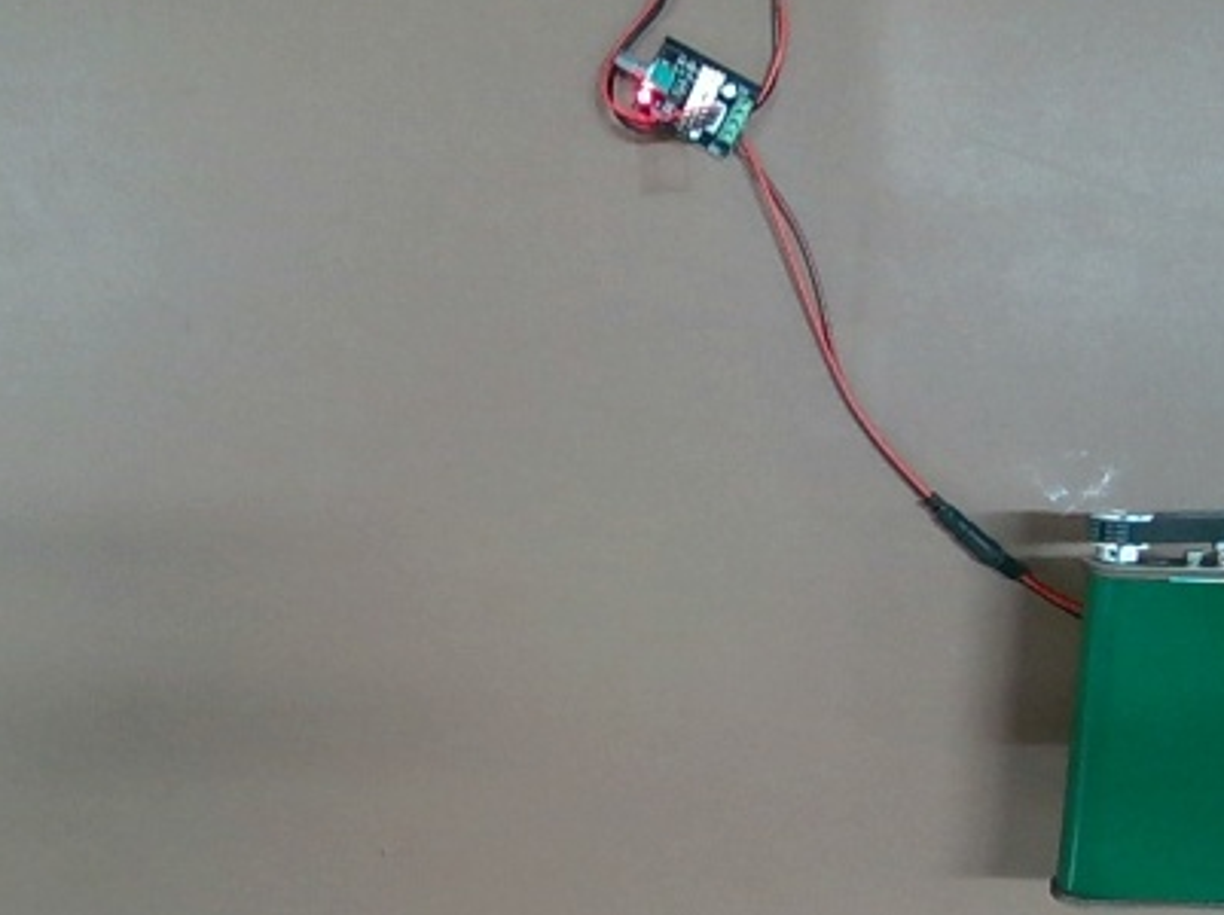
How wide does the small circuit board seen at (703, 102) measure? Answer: It's about 3.3 cm across.
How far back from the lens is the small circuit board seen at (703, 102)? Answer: Approximately 52.7 cm.
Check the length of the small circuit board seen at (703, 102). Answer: About 4.9 cm.
